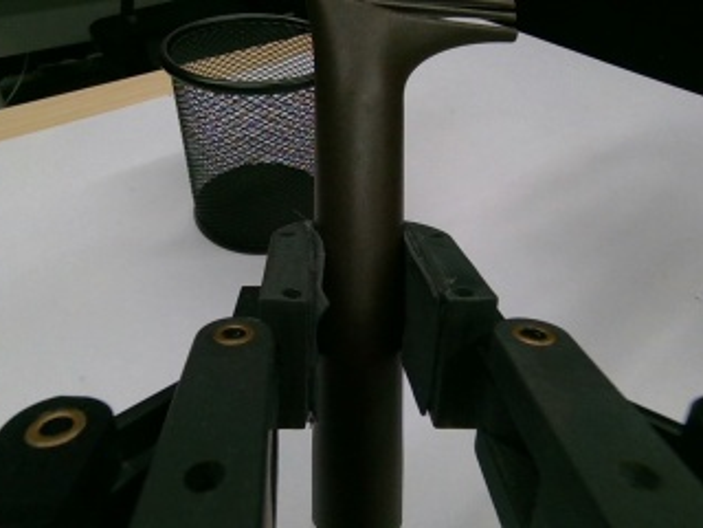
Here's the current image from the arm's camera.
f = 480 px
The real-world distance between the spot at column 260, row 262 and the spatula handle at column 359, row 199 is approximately 18.0cm.
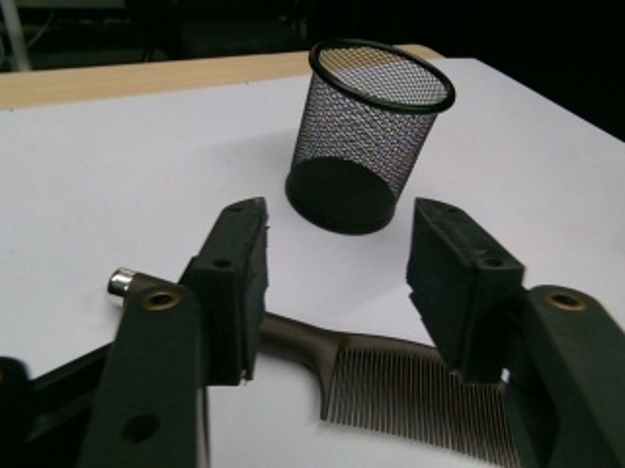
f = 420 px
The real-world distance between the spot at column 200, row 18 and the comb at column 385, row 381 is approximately 106.0cm.
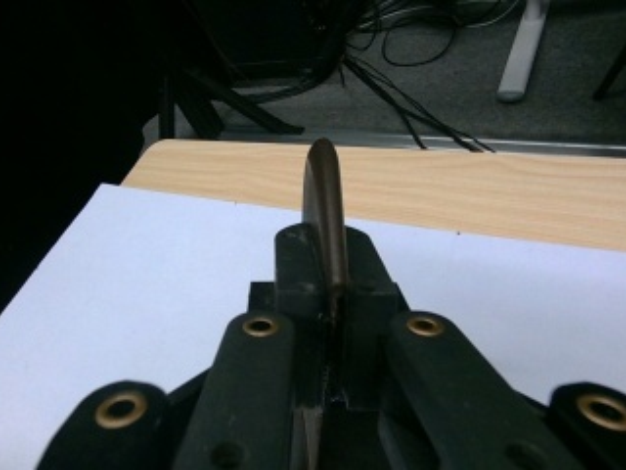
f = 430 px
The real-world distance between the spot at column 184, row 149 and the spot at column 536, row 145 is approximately 97.2cm.
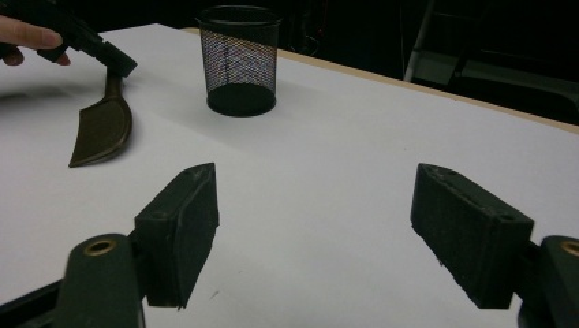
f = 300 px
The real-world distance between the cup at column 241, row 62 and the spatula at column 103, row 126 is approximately 14.6cm.
